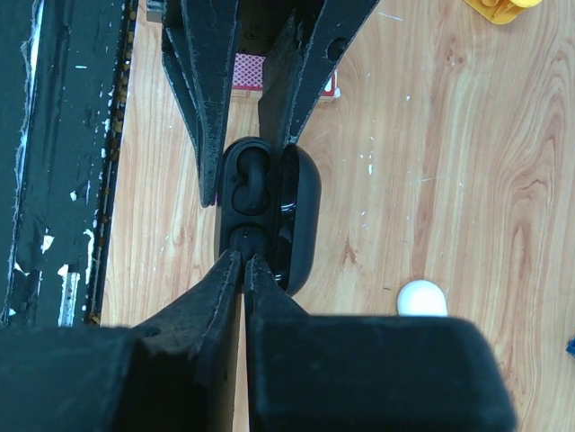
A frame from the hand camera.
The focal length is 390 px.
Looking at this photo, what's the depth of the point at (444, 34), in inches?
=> Approximately 13.5in
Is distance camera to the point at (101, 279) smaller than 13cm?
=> No
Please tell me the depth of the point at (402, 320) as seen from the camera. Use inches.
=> Approximately 1.4in
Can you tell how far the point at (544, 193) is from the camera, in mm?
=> Approximately 364mm
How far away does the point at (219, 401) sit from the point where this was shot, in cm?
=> Approximately 7.8cm
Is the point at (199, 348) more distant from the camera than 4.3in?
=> No
